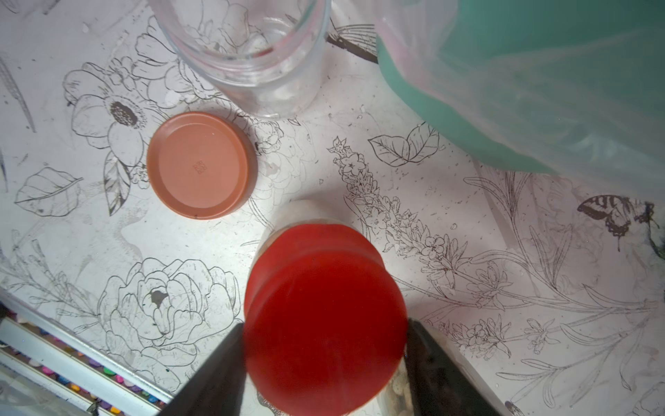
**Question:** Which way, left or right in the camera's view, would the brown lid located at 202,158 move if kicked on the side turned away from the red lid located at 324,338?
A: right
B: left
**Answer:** A

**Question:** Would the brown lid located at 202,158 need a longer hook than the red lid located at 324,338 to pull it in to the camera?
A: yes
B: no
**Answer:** A

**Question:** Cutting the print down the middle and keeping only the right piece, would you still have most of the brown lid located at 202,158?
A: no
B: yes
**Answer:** A

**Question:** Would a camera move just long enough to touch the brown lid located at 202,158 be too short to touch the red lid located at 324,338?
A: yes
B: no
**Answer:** B

